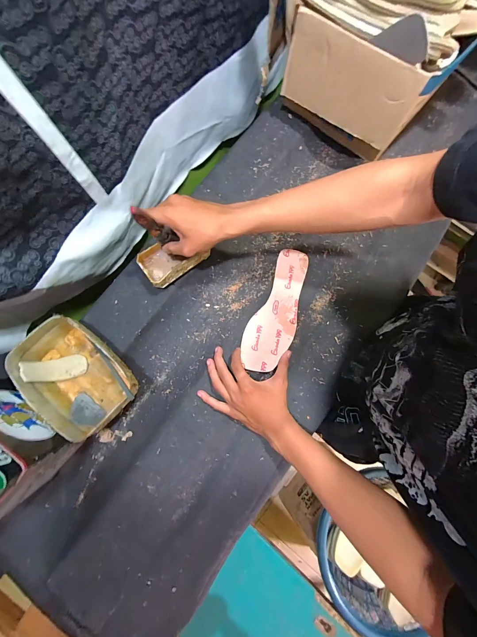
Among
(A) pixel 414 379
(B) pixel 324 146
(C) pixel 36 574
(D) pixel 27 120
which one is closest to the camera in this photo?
(A) pixel 414 379

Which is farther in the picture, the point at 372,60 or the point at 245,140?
the point at 245,140

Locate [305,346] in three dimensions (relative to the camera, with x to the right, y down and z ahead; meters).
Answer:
(0.126, 0.052, 0.490)

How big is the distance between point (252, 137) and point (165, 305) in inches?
16.23

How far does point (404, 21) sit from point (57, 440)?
2.490 ft

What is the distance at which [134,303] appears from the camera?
1.613ft

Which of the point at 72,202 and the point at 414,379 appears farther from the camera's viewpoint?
the point at 72,202

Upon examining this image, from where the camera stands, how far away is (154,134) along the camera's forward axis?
628 mm

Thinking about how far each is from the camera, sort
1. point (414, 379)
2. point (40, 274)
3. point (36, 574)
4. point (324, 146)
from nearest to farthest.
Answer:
point (414, 379) < point (36, 574) < point (40, 274) < point (324, 146)

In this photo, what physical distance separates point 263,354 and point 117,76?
56.5 centimetres

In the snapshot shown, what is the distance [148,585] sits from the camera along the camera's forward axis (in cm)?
41.2

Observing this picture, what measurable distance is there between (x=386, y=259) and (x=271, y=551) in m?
0.758

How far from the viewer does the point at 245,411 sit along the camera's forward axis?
0.429m

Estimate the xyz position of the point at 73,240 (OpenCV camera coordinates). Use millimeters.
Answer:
(-365, -172, 575)

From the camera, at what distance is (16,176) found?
40.3cm

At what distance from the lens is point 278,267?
505 millimetres

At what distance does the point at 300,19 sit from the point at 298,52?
0.040m

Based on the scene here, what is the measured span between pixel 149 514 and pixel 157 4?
87.8 cm

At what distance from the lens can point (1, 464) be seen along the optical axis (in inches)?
11.08

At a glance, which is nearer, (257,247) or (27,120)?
(27,120)

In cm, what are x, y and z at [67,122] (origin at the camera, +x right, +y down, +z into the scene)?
(-27.3, -31.4, 41.6)

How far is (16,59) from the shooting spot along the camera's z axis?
0.329 metres

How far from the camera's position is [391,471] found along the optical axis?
0.320 meters
